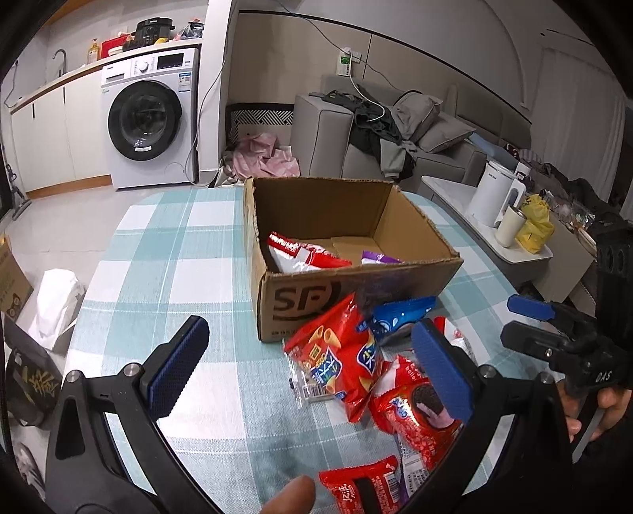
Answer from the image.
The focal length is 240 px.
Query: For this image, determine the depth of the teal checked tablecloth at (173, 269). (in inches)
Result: 13.9 inches
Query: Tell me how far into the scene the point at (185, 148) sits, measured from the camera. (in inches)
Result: 65.2 inches
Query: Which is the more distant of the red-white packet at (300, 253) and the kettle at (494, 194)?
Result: The kettle
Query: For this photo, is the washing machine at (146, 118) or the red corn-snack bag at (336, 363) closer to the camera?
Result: The red corn-snack bag
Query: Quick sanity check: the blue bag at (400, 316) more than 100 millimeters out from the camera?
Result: Yes
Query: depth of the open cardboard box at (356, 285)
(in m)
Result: 0.245 meters
